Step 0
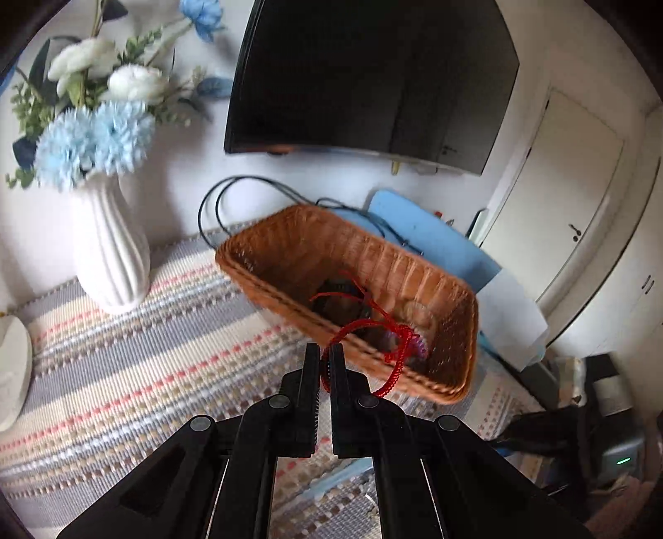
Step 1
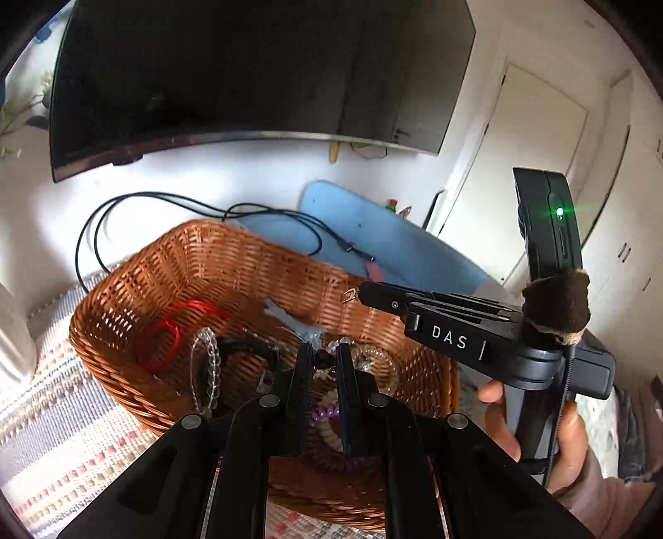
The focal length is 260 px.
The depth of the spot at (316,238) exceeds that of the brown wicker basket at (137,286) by 22.7 centimetres.
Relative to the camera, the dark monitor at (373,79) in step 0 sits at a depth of 25.0 centimetres.
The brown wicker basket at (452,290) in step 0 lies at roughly 32.4 centimetres from the camera.
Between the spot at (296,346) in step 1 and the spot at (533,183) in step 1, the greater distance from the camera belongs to the spot at (296,346) in step 1.
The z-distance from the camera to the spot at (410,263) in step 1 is 36.7 centimetres.
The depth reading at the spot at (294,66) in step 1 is 18.5 centimetres.
